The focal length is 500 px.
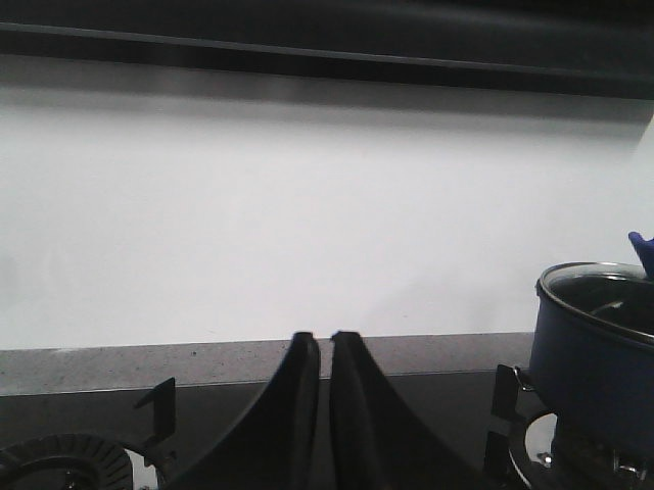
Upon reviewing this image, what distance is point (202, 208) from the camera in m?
0.546

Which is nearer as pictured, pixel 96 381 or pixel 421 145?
pixel 96 381

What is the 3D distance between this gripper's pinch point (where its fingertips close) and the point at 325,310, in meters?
0.499

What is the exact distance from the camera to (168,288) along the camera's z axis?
56.1 cm

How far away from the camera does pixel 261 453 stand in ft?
0.219

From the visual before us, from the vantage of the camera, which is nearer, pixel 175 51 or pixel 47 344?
pixel 175 51

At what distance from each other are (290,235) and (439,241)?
0.185 metres

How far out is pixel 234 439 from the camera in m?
0.070

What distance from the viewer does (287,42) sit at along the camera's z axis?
464 mm

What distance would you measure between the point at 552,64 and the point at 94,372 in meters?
0.568

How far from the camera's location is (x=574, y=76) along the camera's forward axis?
0.528 metres

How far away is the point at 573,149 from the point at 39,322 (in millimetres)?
644

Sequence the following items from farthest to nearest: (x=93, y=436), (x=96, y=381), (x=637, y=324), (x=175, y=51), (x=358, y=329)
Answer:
(x=358, y=329) → (x=96, y=381) → (x=175, y=51) → (x=637, y=324) → (x=93, y=436)

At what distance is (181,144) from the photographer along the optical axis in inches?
20.59

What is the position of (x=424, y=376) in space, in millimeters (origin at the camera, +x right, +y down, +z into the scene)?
(104, 163, 544)

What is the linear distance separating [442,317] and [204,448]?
1.131ft

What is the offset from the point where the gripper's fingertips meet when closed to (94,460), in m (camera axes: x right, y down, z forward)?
(-0.157, 0.127, 0.227)

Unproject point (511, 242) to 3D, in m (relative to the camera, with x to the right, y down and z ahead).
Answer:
(0.231, 0.022, 0.636)

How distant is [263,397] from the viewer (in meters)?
0.082

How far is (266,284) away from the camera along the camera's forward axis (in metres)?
0.585

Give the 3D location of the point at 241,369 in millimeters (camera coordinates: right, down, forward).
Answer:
(-91, 153, 535)

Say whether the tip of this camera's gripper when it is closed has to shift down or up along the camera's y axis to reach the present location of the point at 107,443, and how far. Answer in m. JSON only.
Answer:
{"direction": "down", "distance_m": 0.121}

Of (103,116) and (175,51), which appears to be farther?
(103,116)

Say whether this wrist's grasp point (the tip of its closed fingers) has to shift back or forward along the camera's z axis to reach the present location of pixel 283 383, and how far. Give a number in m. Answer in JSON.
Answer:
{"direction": "back", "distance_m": 0.030}

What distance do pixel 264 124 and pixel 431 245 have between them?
250 mm

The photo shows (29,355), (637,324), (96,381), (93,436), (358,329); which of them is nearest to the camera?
(93,436)

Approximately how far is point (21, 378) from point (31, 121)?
0.249 metres
